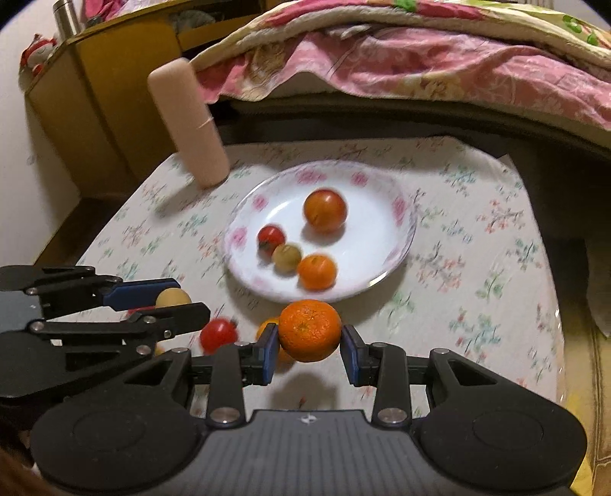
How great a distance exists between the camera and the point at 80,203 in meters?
0.85

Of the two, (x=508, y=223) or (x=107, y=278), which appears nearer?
(x=107, y=278)

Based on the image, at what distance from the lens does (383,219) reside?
276 millimetres

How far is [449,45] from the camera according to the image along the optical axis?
0.24 m

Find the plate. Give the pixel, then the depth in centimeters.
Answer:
[382, 244], 25.9 centimeters

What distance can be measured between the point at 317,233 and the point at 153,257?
0.21 meters

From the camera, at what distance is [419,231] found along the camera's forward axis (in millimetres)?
274

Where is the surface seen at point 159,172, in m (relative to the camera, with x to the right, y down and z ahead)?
(-0.274, -0.172, 0.457)

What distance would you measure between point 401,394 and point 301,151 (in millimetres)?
388

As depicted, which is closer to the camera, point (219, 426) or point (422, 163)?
point (219, 426)

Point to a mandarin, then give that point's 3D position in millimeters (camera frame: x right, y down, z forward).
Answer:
(309, 330), at (1, 31, 134)

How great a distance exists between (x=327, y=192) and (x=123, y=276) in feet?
0.90

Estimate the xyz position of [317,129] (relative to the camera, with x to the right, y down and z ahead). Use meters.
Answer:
(0.015, -0.196, 0.379)

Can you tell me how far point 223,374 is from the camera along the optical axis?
7.7 cm

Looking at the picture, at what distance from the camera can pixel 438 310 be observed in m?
0.22

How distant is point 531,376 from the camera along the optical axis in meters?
0.16

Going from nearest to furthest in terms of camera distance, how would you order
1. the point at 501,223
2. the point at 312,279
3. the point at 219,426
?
the point at 219,426 < the point at 312,279 < the point at 501,223

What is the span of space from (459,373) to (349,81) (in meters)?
0.35

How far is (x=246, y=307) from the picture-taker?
25.8cm
